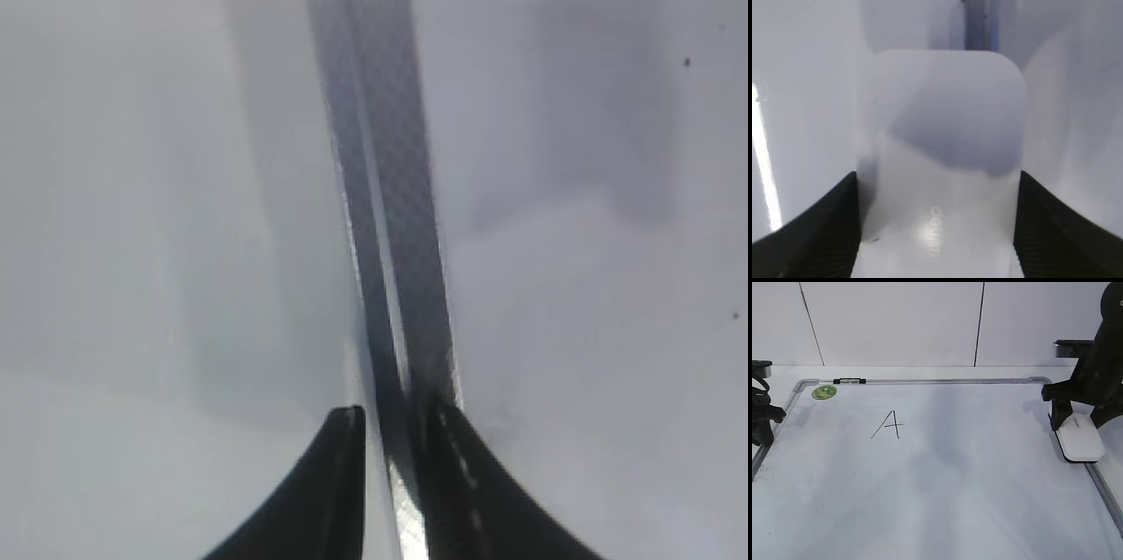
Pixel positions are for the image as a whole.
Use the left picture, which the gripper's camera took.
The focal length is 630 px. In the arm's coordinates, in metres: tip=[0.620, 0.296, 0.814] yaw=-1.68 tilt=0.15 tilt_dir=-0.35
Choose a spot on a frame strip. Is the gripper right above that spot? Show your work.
Frame strip: at (385, 192)
Where the gripper would land: (397, 463)
Error right in the image ≈ -0.002 m
Error up in the image ≈ 0.052 m
Image right, in the arm's axes = (cos(yaw), sin(yaw)) = (cos(-1.68), sin(-1.68)) = (-0.109, -0.994)
Image up, in the arm's axes = (-sin(yaw), cos(yaw)) = (0.994, -0.109)
Move = error right × image right + error up × image up = -0.002 × (-0.109, -0.994) + 0.052 × (0.994, -0.109) = (0.052, -0.004) m
Target = tip + move = (0.620, 0.296) + (0.052, -0.004) = (0.672, 0.292) m
Length of the move = √(0.052² + (-0.004)²) = 0.052 m
Lined up (within 0.02 m)? 0.052 ≥ 0.02, so no
